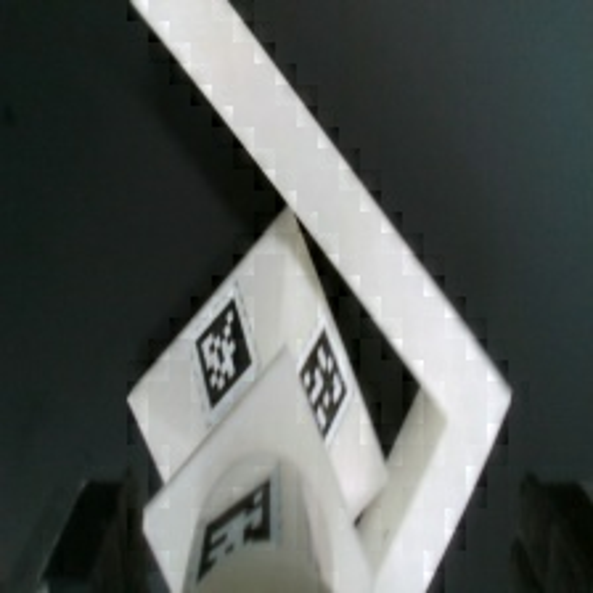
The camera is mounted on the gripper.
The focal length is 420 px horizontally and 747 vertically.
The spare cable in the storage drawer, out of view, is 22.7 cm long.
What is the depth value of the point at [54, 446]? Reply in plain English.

Its depth is about 19.1 cm.

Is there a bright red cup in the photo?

No, there is no red cup in the photo.

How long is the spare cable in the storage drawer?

The spare cable is 22.7 cm long.

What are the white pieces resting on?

A dark surface

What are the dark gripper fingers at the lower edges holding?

Nothing that can be seen

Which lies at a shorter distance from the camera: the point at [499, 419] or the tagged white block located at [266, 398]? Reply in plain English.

The tagged white block located at [266, 398] is in front.

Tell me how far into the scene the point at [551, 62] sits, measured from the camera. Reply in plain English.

It's 19.1 cm away.

